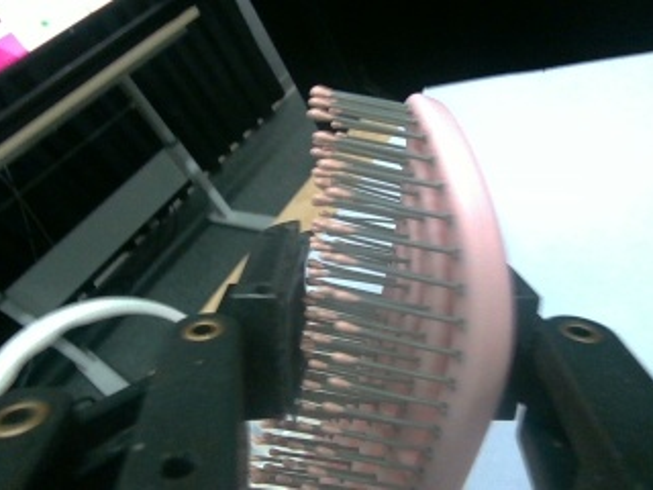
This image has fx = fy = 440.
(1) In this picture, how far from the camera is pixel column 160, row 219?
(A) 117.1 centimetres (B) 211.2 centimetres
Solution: B
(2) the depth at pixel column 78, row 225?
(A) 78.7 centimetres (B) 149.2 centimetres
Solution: B
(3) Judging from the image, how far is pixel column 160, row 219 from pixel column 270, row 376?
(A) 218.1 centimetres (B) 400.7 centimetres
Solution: A
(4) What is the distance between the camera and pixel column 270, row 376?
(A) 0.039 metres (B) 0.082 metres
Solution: B
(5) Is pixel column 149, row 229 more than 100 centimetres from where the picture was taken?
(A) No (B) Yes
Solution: B
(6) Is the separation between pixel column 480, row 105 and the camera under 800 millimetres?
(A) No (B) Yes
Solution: B
